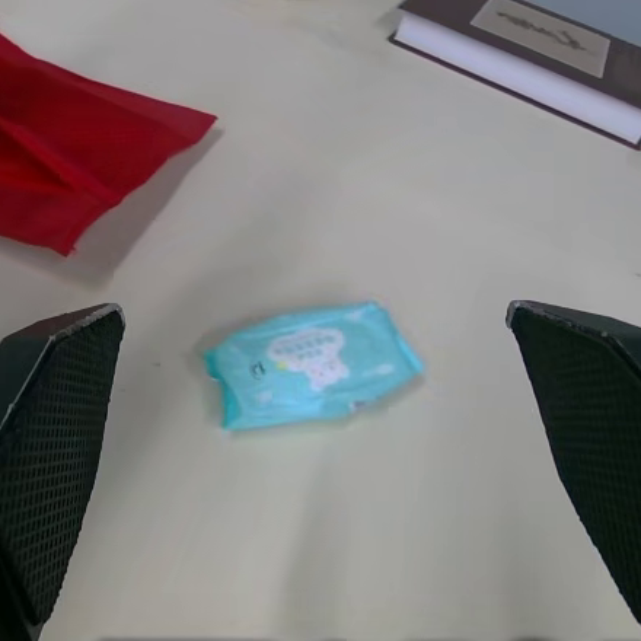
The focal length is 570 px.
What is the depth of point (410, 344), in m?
0.311
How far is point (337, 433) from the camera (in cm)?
26.9
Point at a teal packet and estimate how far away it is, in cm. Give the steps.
Location: (313, 364)
Opposite edges: (305, 311), (323, 418)
Span in pixels = √((323 - 305)² + (418 - 311)²) = 109 px
True span ≈ 5.1 cm
Depth = focal length × true span / span in pixels = 570 × 5.1 / 109 = 26.7 cm
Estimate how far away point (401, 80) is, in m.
0.522
